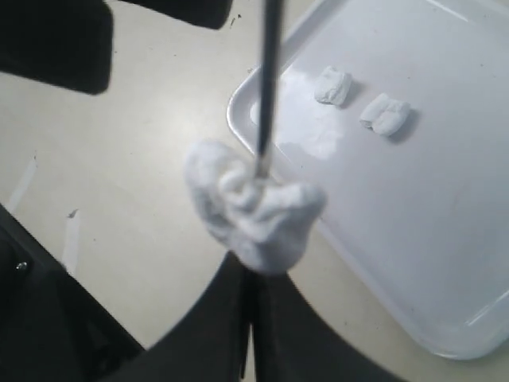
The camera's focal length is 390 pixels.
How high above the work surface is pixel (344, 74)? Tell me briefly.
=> It's 1.5 centimetres up.
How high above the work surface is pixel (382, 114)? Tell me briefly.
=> It's 1.6 centimetres up.
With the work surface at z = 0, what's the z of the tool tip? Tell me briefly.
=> The tips are 17.2 centimetres up.
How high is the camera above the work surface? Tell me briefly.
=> The camera is at 28.3 centimetres.
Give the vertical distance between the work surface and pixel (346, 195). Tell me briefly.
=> It's 0.0 centimetres up.
